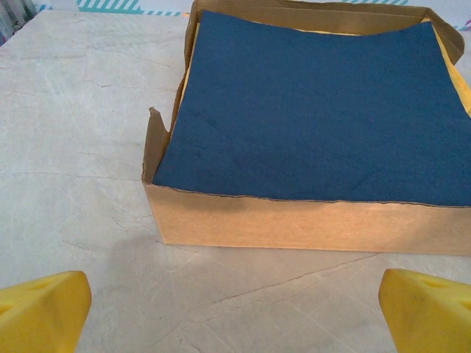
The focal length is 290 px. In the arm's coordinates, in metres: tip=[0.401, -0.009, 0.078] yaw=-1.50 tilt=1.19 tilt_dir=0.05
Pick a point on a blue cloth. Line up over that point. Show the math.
Blue cloth: at (316, 110)
Spot straight below the gripper: (227, 334)
Error right in the image ≈ 0.058 m
Error up in the image ≈ 0.129 m
Image right, in the arm's axes = (cos(yaw), sin(yaw)) = (cos(-1.50), sin(-1.50)) = (0.071, -0.997)
Image up, in the arm's axes = (-sin(yaw), cos(yaw)) = (0.997, 0.071)
Move = error right × image right + error up × image up = 0.058 × (0.071, -0.997) + 0.129 × (0.997, 0.071) = (0.133, -0.049) m
Target = tip + move = (0.401, -0.009) + (0.133, -0.049) = (0.534, -0.058) m
Distance to move = √(0.133² + (-0.049)²) = 0.142 m
Lined up already (within 0.02 m)? 0.142 ≥ 0.02, so no
